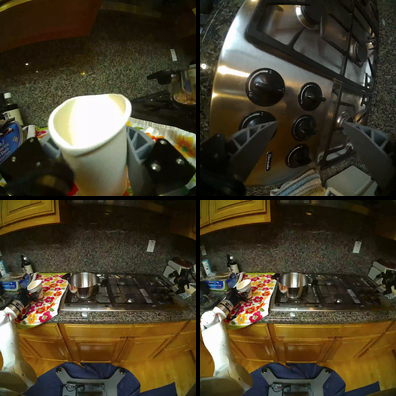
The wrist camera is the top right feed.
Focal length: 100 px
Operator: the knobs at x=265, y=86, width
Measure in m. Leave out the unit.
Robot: 0.068
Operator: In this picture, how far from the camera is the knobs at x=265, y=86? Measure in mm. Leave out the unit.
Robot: 143
